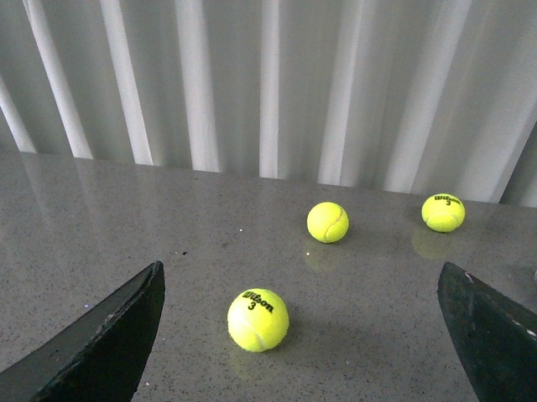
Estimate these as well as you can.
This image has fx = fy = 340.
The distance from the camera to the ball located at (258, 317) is 35 centimeters.
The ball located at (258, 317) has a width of 7 centimeters.
